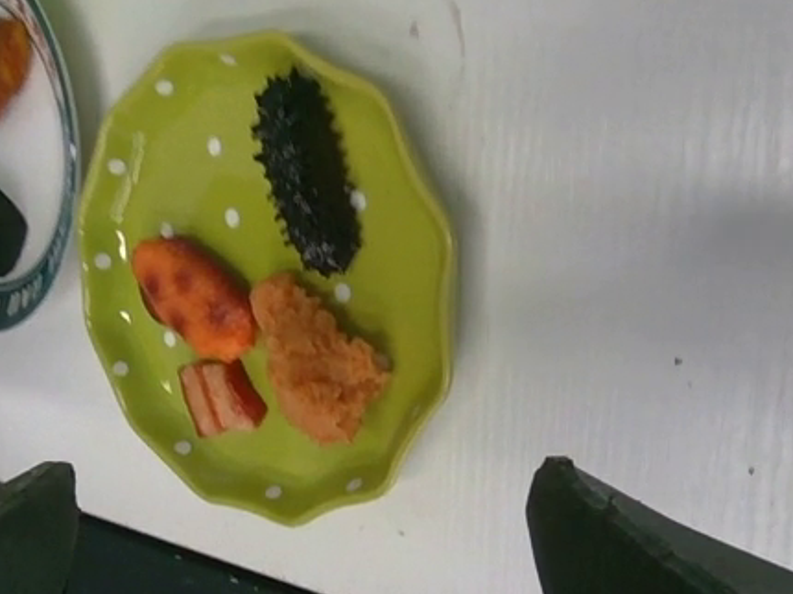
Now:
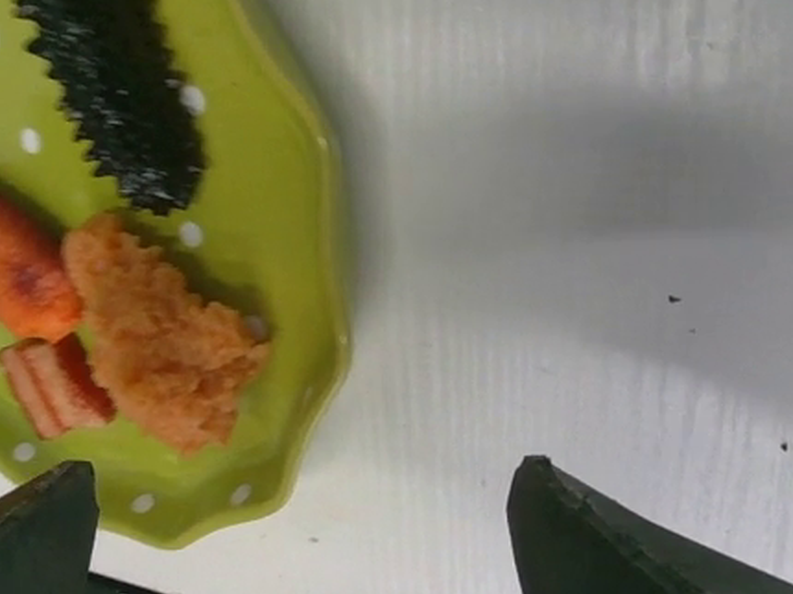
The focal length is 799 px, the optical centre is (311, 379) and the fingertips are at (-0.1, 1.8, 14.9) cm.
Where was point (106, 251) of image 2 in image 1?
[282, 297]
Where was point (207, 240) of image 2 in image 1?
[353, 297]
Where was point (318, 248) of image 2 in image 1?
[434, 307]
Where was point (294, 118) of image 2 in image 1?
[429, 219]
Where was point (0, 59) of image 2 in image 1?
[220, 161]
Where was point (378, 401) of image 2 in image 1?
[463, 427]
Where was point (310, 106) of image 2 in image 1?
[442, 212]
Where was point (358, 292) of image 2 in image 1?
[458, 343]
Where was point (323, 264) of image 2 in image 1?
[439, 319]
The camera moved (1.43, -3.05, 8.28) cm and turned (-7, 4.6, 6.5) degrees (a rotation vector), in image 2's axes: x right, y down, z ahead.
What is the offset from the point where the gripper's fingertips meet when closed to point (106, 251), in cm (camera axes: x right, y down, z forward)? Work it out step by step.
Match in image 1: (282, 297)
Lens distortion: small
With the camera's turn undone = (282, 297) rotated by (7, -4.6, -6.5) degrees = (201, 204)
Parallax in x = 201 − 106 = 95 px
Pixels from centre = 201 − 311 = -110 px
Depth = (focal length × move right − pixels from centre × move ahead) / parallax = (799 × 1.43 − (-110) × 8.28) / 95 = (1142.57 − (-910.8)) / 95 = 2053.37 / 95 = 21.6 cm
Right of the camera = (x − centre x) × depth / focal length = (106 − 311) × 21.6 / 799 = -5.5 cm
Down from the camera = (y − centre y) × depth / focal length = (251 − 379) × 21.6 / 799 = -3.5 cm
From the fingertips = (right, down, depth) − fingertips = (-5.5, -3.5, 21.6) − (-0.1, 1.8, 14.9) = (-5.4, -5.3, 6.7) cm
Between the fingers? no
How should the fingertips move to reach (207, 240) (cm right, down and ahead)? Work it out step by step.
Match in image 1: (353, 297)
Lens distortion: small
With the camera's turn undone = (353, 297) rotated by (7, -4.6, -6.5) degrees = (274, 196)
Parallax in x = 274 − 207 = 67 px
Pixels from centre = 274 − 311 = -37 px
Depth = (focal length × move right − pixels from centre × move ahead) / parallax = (799 × 1.43 − (-37) × 8.28) / 67 = (1142.57 − (-306.36)) / 67 = 1448.93 / 67 = 21.6 cm
Right of the camera = (x − centre x) × depth / focal length = (207 − 311) × 21.6 / 799 = -2.8 cm
Down from the camera = (y − centre y) × depth / focal length = (240 − 379) × 21.6 / 799 = -3.8 cm
From the fingertips = (right, down, depth) − fingertips = (-2.8, -3.8, 21.6) − (-0.1, 1.8, 14.9) = (-2.7, -5.6, 6.7) cm
Between the fingers? no
